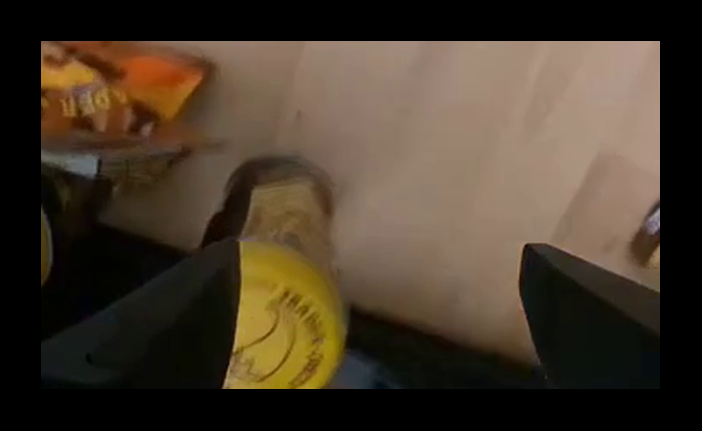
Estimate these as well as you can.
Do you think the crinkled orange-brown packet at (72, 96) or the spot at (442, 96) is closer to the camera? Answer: crinkled orange-brown packet at (72, 96)
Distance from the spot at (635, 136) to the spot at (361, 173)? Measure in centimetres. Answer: 12.5
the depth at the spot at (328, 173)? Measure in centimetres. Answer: 25.0
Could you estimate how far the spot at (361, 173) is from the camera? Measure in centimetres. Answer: 25.2
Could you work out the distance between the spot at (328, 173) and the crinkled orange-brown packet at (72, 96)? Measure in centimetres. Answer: 12.5
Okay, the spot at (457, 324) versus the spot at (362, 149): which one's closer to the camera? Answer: spot at (362, 149)
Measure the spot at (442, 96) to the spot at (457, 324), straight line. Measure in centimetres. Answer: 11.6
